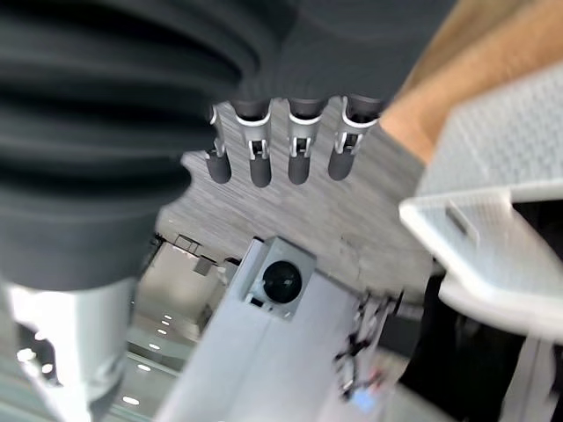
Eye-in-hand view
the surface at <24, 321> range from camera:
7.1 centimetres
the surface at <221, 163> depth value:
16.1 centimetres
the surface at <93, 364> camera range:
9.0 centimetres
